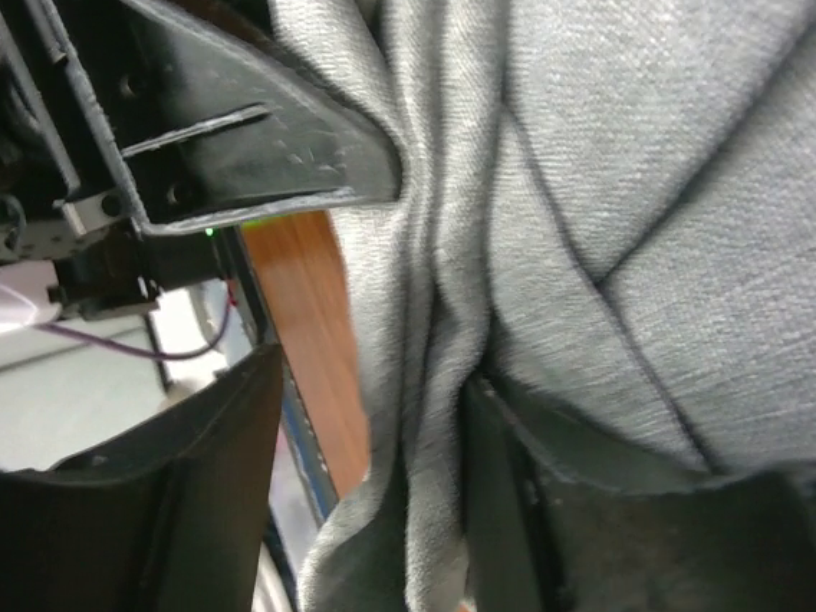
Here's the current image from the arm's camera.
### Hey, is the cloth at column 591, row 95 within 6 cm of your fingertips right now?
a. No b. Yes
a.

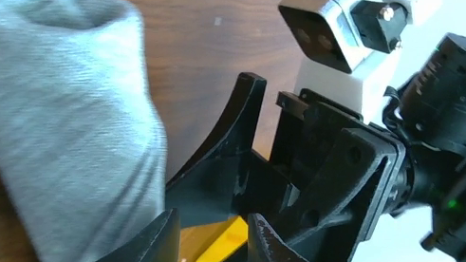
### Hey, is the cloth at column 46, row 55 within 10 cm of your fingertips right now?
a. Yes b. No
a.

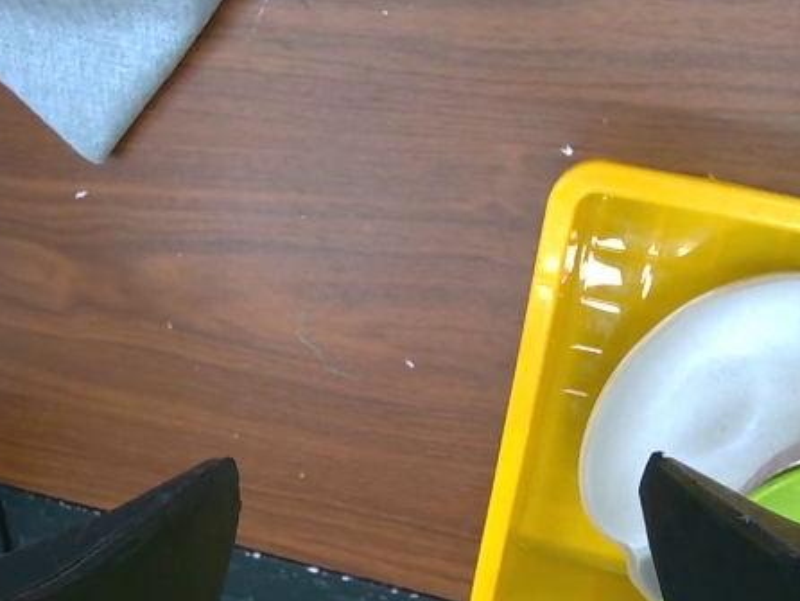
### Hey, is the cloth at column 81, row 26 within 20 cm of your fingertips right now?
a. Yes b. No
b.

